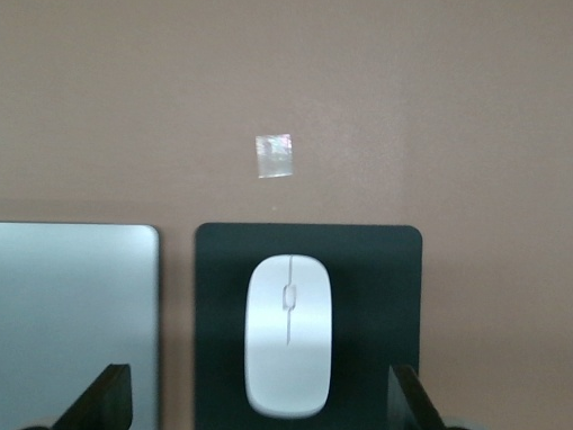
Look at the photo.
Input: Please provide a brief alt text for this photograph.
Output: White mouse on a dark pad beside a silver device
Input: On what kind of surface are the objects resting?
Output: A plain brownish-beige surface
Input: Can you tell how far the point at (347, 343) is from the camera (cm)? Just the number.
Output: 31.4
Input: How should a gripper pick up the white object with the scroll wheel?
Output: It should grasp the object gently by its long sides and avoid pressing the buttons or the wheel.
Input: What's the depth of the mouse located at (289, 337) in this frame (cm)? Just the number.
Output: 29.6
Input: If you measured straight from the point at (143, 146) to the mouse located at (289, 337) with a ruler, what would you get (cm)? Just the number.
Output: 17.1
Input: Checking: how far is the point at (125, 134) from my camera right now (cm)? Just the number.
Output: 31.6
